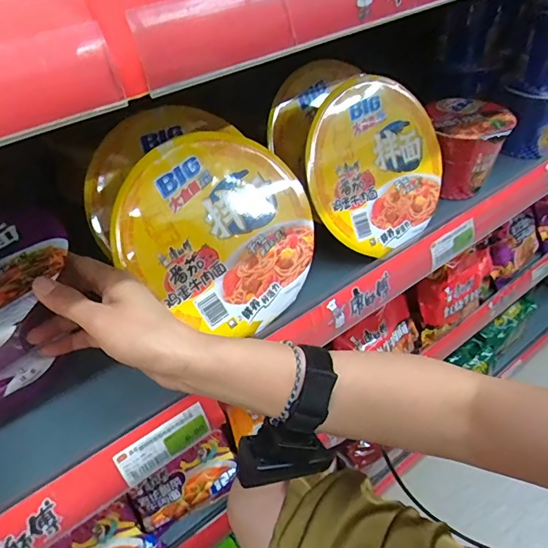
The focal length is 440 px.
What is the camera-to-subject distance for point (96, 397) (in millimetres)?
391

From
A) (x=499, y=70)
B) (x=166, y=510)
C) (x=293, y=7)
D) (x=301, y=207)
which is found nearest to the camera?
(x=293, y=7)

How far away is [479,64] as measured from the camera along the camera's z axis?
2.049 feet

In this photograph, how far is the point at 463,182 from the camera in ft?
1.759

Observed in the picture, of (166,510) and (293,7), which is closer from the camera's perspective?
(293,7)

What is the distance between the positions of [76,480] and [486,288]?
690 millimetres

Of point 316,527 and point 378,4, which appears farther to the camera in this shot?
point 316,527

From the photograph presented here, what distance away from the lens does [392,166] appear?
0.482 meters

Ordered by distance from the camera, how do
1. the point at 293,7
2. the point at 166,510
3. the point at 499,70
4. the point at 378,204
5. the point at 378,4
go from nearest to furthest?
the point at 293,7, the point at 378,4, the point at 378,204, the point at 166,510, the point at 499,70

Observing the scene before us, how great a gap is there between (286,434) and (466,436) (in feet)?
0.436

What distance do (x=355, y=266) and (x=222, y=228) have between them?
0.495ft

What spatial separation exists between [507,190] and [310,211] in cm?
31.0

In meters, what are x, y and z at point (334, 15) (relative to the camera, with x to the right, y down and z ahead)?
(0.034, -0.146, 0.248)

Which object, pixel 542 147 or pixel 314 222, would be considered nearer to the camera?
pixel 314 222

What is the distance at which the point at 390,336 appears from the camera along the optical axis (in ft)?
2.179

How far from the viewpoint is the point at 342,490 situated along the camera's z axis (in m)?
0.482

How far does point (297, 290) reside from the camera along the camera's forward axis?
433mm

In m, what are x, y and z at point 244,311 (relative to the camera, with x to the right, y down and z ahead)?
(-0.028, 0.035, 0.414)

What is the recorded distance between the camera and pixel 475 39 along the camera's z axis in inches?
23.90

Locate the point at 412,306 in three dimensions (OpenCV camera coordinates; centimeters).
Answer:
(22.0, 5.2, 69.9)

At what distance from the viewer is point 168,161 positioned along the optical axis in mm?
382

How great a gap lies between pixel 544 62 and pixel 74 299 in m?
0.628

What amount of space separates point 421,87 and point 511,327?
59.4cm
